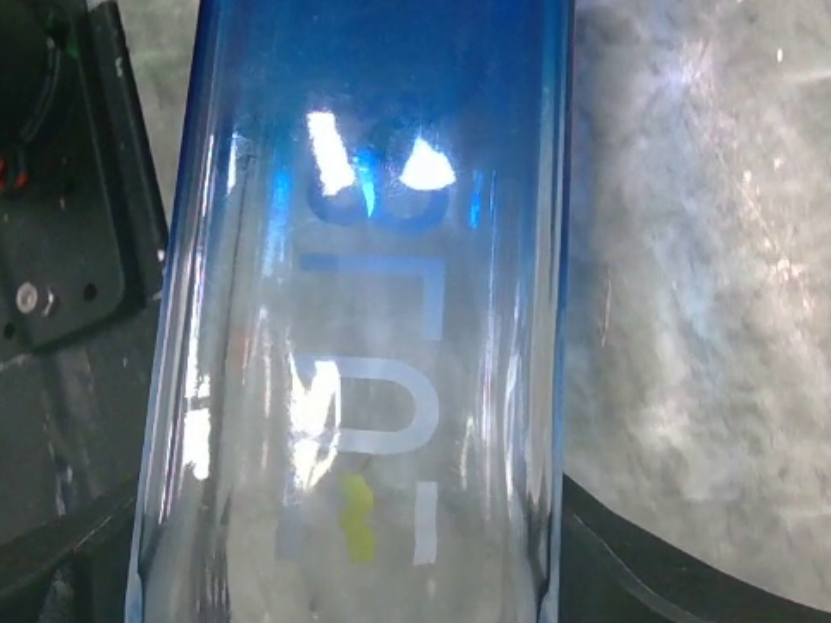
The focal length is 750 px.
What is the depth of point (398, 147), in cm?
11.1
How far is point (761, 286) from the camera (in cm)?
18.1
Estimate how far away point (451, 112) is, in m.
0.112
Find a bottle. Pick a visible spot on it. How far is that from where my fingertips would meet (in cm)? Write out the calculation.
Where the fingertips would meet: at (354, 467), depth: about 14.9 cm
Bottle: at (341, 587), depth: about 10.0 cm
Ahead = object depth - fingertip depth = 10.0 - 14.9 = -4.9 cm
Right of the fingertips: about 0.0 cm
Down from the fingertips: about 1.0 cm
Distance = sqrt(ahead^2 + right^2 + down^2) = sqrt((-4.9)^2 + 0.0^2 + 1.0^2) = 5.0 cm
